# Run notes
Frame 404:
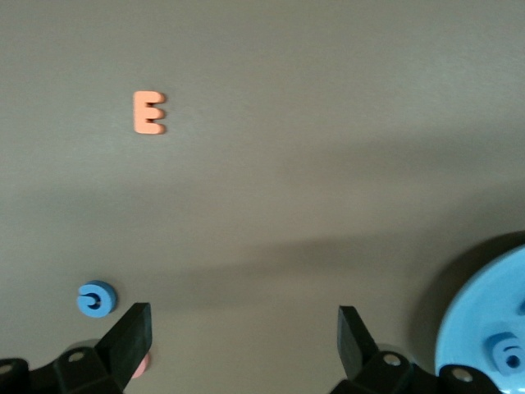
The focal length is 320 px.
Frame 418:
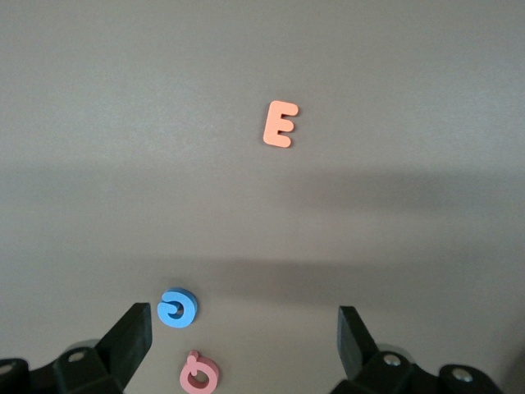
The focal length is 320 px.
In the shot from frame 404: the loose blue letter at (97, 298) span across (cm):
3
